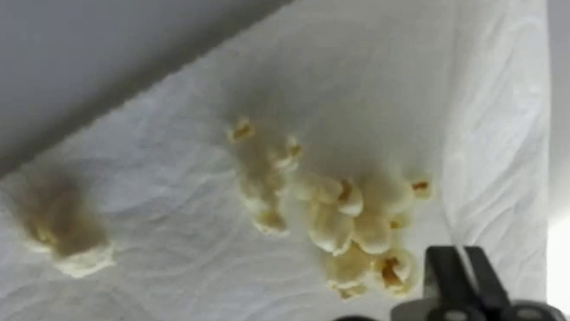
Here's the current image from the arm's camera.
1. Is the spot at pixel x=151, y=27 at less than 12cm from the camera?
No.
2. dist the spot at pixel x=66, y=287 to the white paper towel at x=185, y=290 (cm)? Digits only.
3.3
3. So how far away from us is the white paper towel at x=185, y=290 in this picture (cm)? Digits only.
19.1
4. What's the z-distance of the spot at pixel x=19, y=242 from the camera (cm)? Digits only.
17.1
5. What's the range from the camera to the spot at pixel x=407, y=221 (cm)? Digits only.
20.2
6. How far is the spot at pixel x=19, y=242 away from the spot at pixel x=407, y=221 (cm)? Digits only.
11.2
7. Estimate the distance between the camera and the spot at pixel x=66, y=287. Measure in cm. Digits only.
17.9
